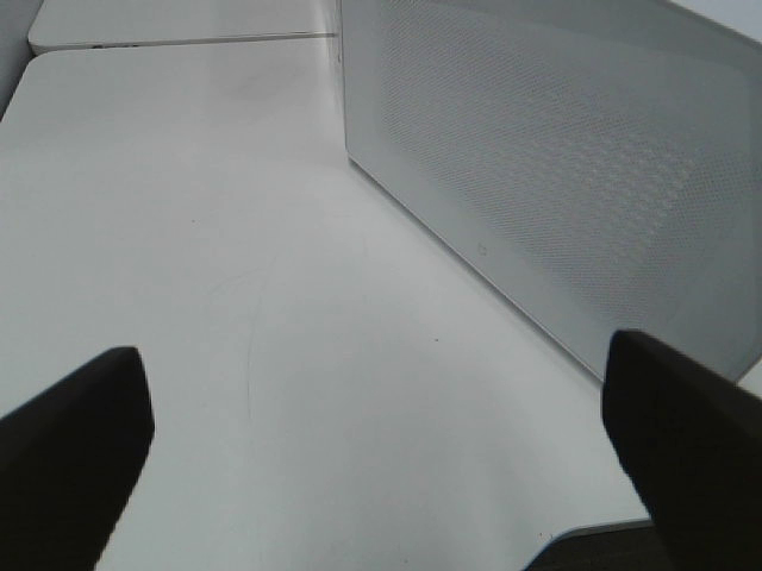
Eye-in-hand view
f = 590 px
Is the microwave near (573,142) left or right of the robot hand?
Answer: Right.
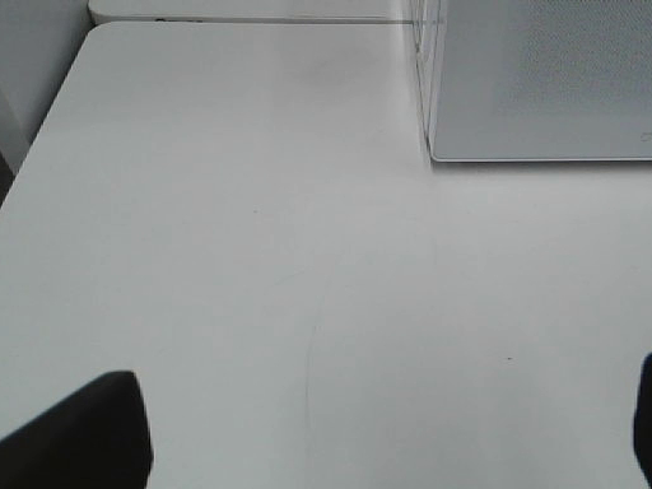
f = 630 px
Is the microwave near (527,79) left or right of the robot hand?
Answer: Right.
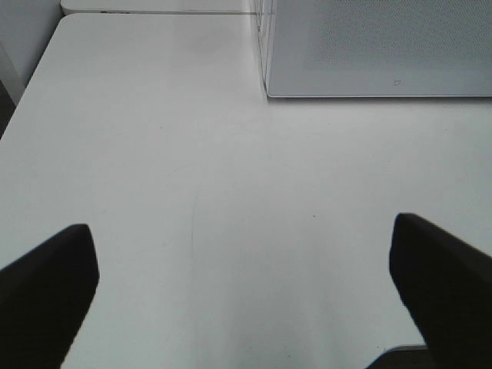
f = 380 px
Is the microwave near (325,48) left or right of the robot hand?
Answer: Right.
